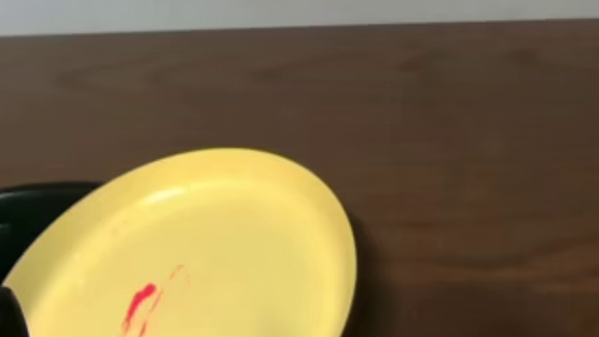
The depth at pixel <13, 180> is 43.2 centimeters.
Looking through the camera, pixel <228, 87> is about 51.1 centimeters away.
The distance between the lens and pixel <259, 145> is 43.9 centimeters.
In this image, the depth of pixel <167, 47> is roughly 59.1 centimeters.
Of pixel <439, 310> and pixel <553, 74>, the one in front from the camera's view is pixel <439, 310>.
The depth at pixel <198, 4> is 60.1 centimeters.
